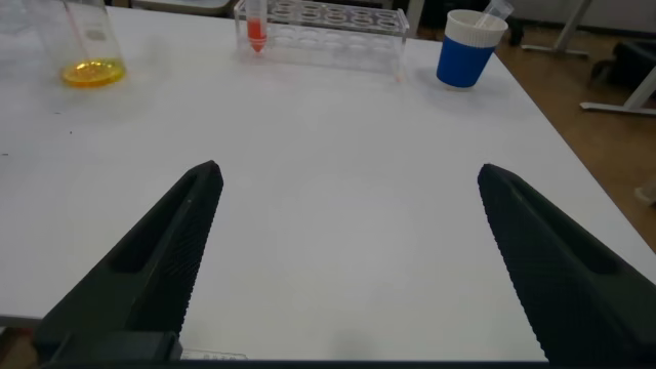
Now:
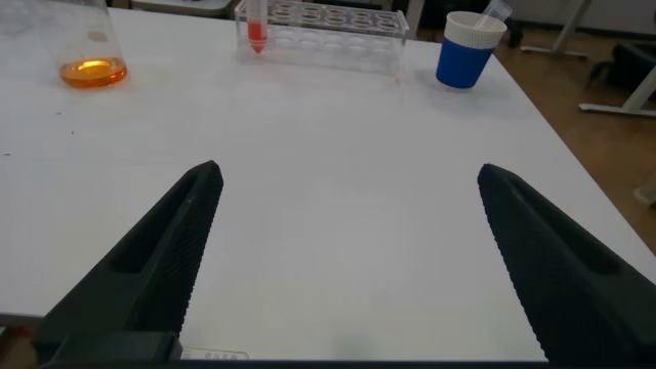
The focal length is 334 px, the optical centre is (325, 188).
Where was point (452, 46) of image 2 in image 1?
[453, 45]
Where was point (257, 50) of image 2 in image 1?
[257, 49]
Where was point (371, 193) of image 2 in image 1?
[371, 193]
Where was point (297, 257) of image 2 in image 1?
[297, 258]
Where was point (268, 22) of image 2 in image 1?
[267, 20]
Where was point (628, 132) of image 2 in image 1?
[629, 131]
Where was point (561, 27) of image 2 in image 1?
[562, 25]
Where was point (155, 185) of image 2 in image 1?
[153, 185]
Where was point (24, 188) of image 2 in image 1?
[21, 188]
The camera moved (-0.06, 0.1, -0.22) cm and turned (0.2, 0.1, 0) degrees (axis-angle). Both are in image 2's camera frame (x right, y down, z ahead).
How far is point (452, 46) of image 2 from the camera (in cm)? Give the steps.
Same point in image 1: (453, 45)
Lens distortion: small
Without the rotation = (453, 45) rotated by (-0.2, -0.1, 0) degrees = (452, 46)
Shift in x = 452 - 452 = 0 px, too small to triangulate
Estimated depth ≈ 44.8 cm
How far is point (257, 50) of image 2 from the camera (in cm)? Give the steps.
Same point in image 1: (257, 49)
Lens distortion: small
Without the rotation = (257, 49) rotated by (-0.2, -0.1, 0) degrees = (256, 50)
Shift in x = 256 - 257 = -1 px, too small to triangulate
Estimated depth ≈ 49.4 cm
